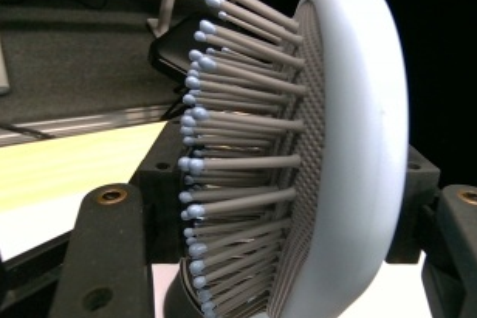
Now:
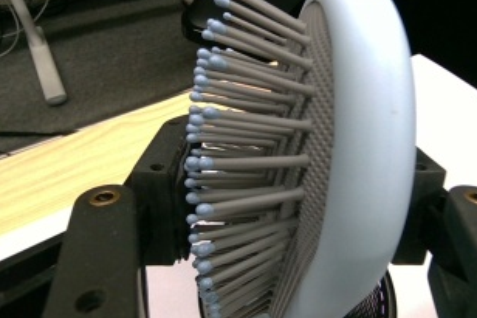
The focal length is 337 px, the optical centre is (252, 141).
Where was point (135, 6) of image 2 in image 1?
[99, 17]
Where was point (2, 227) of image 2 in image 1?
out of view
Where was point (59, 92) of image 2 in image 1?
[2, 83]
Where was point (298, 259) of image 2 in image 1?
on the gripper
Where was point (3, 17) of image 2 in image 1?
out of view
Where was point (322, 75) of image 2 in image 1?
moved
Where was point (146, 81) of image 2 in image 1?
[96, 91]
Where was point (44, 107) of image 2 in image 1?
out of view
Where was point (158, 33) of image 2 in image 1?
[117, 48]
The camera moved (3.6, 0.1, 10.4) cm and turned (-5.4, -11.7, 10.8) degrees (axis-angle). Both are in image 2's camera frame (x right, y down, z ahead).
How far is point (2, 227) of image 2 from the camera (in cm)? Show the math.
Match in image 1: out of view, so can't triangulate
Depth by eye ≈ 27.7 cm
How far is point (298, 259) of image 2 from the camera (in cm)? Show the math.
Match in image 1: it moves with the camera, so can't triangulate
Depth by eye ≈ 7.6 cm
